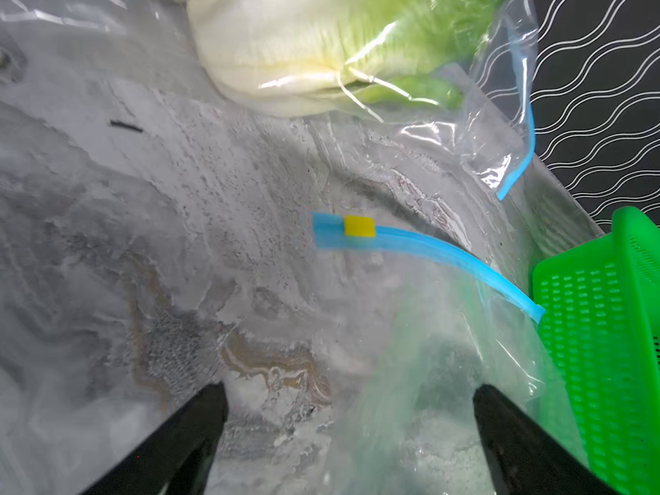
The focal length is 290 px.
Prompt: From the tips of the fingers, how far is it to the yellow slider at (358, 226)? [centimetres] A rough figure will do.
Response: 14 cm

